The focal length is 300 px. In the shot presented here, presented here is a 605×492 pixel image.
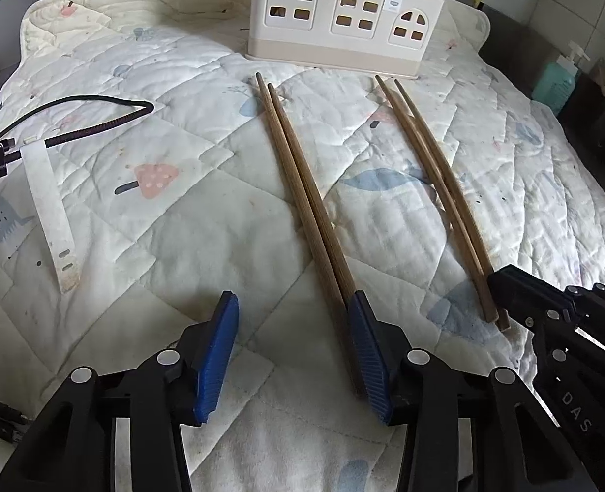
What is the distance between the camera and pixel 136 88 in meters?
0.20

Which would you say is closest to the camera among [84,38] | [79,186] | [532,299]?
[532,299]

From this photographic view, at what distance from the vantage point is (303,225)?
6.06 inches

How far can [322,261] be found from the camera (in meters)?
0.14

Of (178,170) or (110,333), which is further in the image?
(178,170)

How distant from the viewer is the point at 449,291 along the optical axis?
0.15 metres

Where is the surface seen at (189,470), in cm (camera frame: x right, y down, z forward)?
(-4.2, 8.7, 8.7)

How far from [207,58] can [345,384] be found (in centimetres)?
28.3

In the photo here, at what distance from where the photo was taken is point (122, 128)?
170 mm

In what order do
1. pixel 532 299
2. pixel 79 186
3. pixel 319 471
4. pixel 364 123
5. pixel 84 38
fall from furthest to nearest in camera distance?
1. pixel 84 38
2. pixel 364 123
3. pixel 79 186
4. pixel 532 299
5. pixel 319 471

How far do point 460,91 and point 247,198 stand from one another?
0.30 metres

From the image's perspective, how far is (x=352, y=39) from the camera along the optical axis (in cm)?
23.7

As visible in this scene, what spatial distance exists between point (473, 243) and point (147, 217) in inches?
7.35

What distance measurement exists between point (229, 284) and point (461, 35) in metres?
0.58

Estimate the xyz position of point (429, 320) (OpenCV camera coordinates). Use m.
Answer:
(0.063, 0.037, 0.138)

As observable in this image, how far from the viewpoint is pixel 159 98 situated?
19.3 cm

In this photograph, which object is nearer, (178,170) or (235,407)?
(235,407)

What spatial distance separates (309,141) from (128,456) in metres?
0.20

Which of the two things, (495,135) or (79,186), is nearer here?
(79,186)

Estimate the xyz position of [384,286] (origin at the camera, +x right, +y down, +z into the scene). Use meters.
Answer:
(0.040, 0.020, 0.144)

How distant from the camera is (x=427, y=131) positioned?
21.9 centimetres

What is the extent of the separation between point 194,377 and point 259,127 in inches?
6.40

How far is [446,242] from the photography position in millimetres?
165
